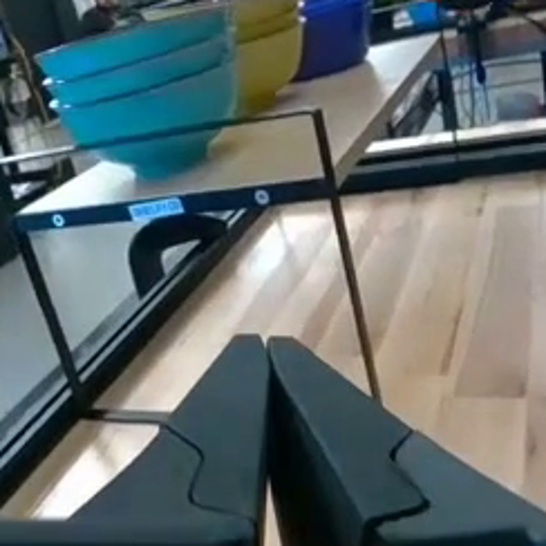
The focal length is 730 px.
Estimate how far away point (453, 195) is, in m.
0.698
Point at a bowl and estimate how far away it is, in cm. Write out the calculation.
Pixel: (191, 61)
Edge pixels: (52, 95), (230, 50)
Apparent size = sqrt((230 - 52)^2 + (95 - 50)^2) = 184 px
True size ≈ 10.4 cm
Depth = focal length * true size / apparent size = 730 * 10.4 / 184 = 41.3 cm
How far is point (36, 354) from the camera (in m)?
2.516
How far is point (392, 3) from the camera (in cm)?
176.1
